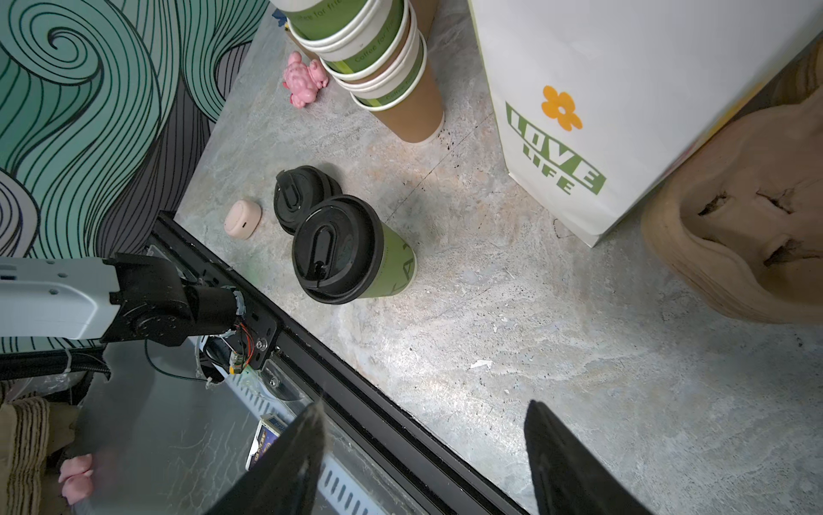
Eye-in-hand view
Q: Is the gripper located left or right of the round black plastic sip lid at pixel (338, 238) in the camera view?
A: Right
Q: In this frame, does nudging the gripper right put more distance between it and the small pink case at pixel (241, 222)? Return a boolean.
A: True
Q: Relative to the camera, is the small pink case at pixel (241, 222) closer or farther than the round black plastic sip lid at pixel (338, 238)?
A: Farther
